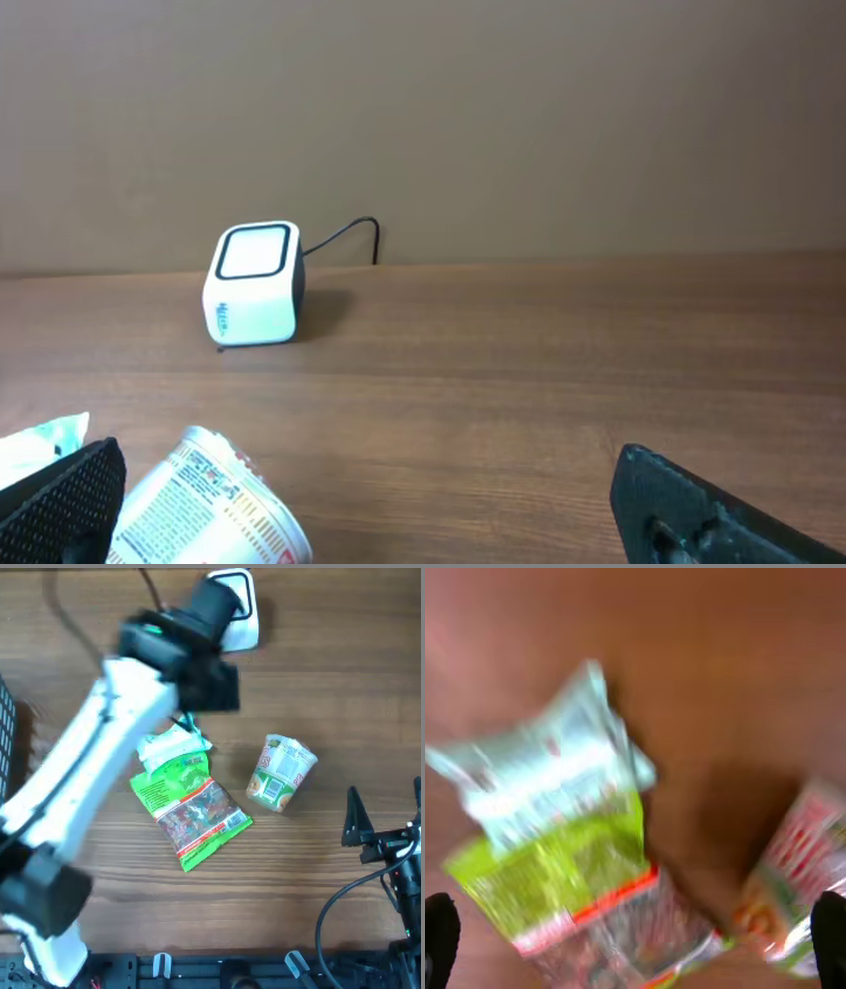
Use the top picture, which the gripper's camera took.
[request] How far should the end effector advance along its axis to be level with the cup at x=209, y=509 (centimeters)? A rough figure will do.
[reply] 9cm
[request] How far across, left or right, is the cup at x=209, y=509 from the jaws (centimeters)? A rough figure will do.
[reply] Left 7cm
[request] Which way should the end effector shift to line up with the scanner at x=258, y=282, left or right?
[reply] Left
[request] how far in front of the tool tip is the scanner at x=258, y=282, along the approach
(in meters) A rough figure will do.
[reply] 0.37m
